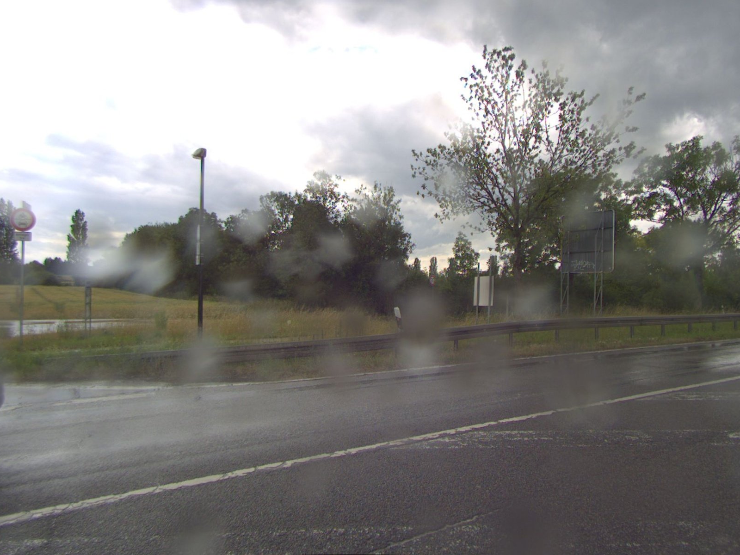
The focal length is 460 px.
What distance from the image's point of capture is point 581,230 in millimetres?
22027

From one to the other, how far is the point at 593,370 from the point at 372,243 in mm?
29778

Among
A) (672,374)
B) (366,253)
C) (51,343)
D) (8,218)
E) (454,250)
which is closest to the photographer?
(51,343)

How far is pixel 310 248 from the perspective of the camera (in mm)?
34181

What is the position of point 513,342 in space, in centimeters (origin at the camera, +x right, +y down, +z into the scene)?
(383, 167, 1231)

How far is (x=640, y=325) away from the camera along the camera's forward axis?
18.1m

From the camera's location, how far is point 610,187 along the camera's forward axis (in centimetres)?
4188

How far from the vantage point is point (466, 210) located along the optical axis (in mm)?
25088

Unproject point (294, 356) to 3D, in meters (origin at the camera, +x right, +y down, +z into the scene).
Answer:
(-1.55, 1.55, 9.20)

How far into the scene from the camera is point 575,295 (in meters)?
41.7

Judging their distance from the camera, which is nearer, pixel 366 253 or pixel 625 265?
pixel 366 253

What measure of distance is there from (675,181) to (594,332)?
739 inches

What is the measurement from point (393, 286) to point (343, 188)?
27.7ft

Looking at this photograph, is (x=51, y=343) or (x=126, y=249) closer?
(x=51, y=343)

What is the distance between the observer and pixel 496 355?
10397 millimetres

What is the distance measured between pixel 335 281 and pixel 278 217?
15.4 m

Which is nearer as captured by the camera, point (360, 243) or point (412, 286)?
point (412, 286)

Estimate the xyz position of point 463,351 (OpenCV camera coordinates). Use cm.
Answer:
(210, 160, 1031)

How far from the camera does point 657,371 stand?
8163 mm

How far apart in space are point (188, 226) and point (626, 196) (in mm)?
47992

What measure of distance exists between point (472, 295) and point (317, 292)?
61.5ft

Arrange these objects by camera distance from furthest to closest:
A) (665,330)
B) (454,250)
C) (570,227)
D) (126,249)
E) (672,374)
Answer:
(126,249), (454,250), (570,227), (665,330), (672,374)

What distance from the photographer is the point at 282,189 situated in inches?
1879
